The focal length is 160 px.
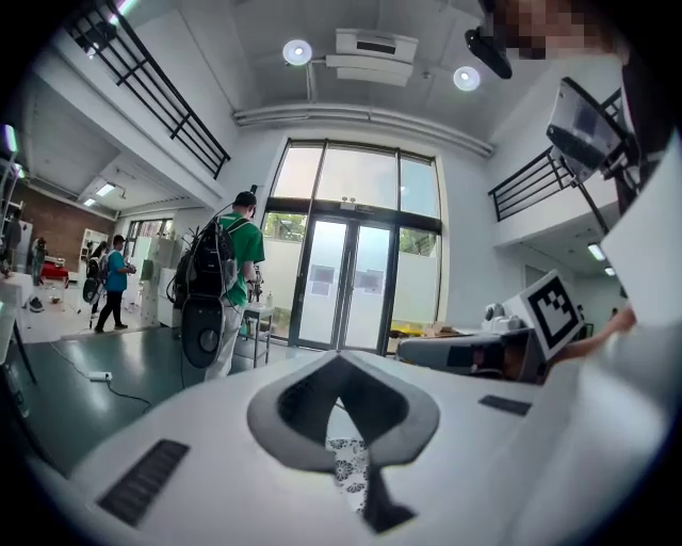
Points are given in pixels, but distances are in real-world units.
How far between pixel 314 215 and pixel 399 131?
2.75 metres

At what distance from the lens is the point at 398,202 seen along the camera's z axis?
9.560 ft

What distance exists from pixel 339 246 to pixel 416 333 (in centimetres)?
195.1

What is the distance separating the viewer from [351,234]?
113.26 inches

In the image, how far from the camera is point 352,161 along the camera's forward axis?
3.09 m

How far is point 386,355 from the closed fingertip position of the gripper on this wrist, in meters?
2.96

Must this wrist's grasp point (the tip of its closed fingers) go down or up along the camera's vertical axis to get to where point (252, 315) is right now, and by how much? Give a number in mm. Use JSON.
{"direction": "down", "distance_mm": 420}

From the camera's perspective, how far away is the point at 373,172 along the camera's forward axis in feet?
9.99

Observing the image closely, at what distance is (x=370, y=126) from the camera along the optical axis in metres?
2.79

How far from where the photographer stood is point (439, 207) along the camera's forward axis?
288.6cm

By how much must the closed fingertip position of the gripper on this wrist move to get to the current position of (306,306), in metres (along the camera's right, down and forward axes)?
(-0.572, 0.544, 2.640)

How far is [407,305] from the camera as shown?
2733mm

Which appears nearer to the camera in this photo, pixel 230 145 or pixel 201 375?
pixel 201 375

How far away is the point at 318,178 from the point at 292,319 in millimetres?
2795

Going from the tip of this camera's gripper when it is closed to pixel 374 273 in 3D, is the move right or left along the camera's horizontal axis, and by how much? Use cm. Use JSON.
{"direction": "right", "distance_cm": 62.6}

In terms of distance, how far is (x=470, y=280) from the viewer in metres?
2.46

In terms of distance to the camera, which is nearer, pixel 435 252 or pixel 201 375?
pixel 201 375

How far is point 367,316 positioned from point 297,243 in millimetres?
1808

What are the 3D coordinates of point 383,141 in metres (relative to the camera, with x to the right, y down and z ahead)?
(0.995, -2.943, 2.952)

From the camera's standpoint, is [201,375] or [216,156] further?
[216,156]

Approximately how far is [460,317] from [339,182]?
11.273 ft

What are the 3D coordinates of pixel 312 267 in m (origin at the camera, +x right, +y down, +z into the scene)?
(-0.459, -0.095, 2.826)

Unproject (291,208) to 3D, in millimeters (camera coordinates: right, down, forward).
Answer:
(-907, -1234, 2913)

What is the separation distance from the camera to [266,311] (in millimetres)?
1798

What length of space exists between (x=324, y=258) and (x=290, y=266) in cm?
63.8
